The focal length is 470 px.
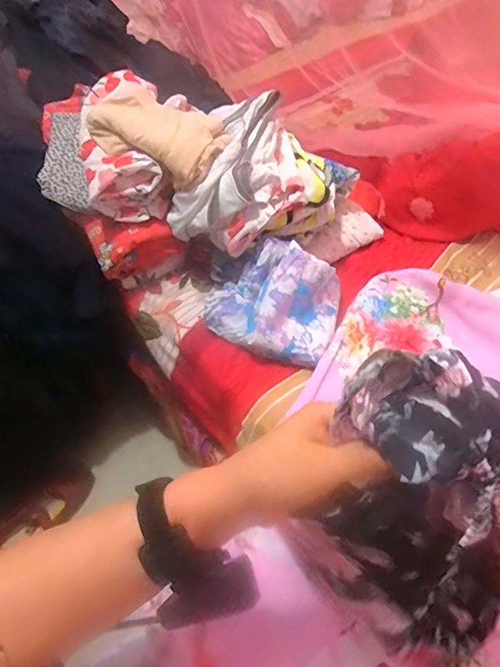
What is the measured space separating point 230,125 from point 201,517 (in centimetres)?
53.6

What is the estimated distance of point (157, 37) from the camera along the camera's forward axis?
3.628ft

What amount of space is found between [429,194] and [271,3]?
3.522 feet

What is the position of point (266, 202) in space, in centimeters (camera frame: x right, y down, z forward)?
(2.3, -18.0, 63.1)

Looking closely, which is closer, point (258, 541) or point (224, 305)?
point (258, 541)

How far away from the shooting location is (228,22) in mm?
1269

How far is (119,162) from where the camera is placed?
0.656 meters

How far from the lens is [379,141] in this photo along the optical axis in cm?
89.1

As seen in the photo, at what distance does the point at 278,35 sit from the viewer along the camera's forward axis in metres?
1.381

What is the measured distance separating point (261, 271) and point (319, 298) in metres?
0.090

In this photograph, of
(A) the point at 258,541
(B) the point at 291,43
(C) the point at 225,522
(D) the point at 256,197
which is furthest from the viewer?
(B) the point at 291,43

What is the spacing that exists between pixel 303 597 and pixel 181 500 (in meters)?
0.237

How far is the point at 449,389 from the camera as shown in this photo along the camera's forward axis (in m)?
0.279

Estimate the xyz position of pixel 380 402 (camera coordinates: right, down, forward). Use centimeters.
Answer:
(8.3, 4.3, 29.9)

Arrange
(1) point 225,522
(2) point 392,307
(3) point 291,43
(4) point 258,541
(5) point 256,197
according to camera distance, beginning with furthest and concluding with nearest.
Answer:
(3) point 291,43
(2) point 392,307
(5) point 256,197
(4) point 258,541
(1) point 225,522

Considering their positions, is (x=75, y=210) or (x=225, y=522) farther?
(x=75, y=210)

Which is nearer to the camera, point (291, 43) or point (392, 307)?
point (392, 307)

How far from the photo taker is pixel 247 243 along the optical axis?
2.135 ft

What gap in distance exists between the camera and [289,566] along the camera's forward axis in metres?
0.487

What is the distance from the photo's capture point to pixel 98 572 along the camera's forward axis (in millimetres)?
339

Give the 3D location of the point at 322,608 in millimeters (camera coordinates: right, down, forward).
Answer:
(71, 268, 471)

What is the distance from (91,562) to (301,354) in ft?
1.202

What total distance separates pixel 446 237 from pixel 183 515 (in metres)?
0.616
